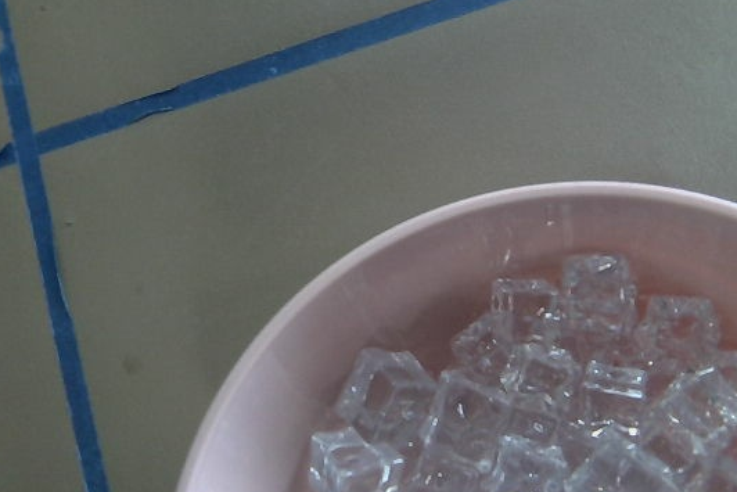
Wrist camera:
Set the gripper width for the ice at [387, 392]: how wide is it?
2.8cm

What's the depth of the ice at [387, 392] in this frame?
21.0cm

